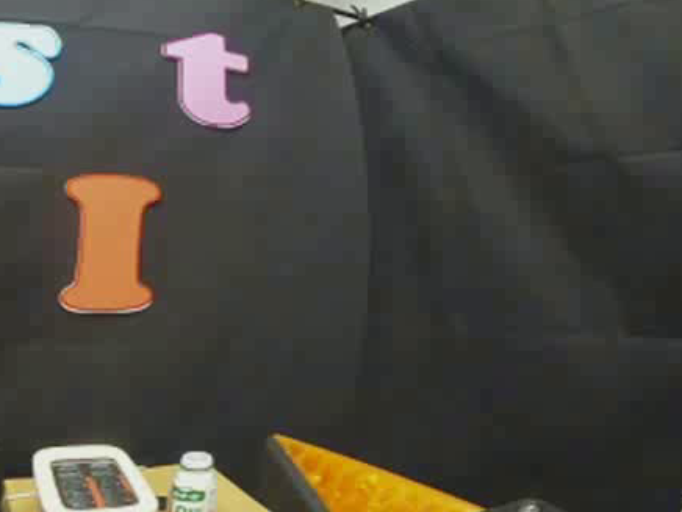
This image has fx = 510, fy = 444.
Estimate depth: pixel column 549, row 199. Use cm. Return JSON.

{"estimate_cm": 91.8}

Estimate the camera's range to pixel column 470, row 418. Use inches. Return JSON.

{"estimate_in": 38.1}

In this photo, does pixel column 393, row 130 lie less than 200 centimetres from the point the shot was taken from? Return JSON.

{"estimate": true}

